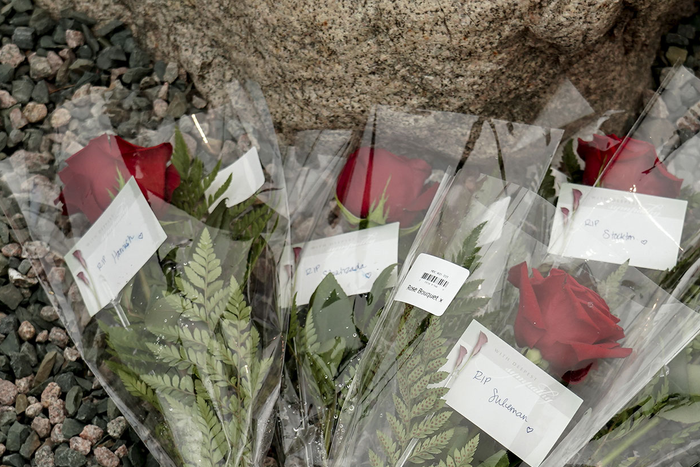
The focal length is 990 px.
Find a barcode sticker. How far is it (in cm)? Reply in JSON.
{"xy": [432, 284], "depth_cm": 70.9}
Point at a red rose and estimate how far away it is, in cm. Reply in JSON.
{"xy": [564, 322], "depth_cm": 66.2}
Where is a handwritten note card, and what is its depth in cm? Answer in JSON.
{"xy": [508, 395], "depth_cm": 67.6}
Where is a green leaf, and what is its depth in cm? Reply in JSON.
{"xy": [691, 411], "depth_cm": 71.5}
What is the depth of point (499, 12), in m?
0.83
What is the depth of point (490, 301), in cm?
70.4
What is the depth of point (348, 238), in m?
0.83
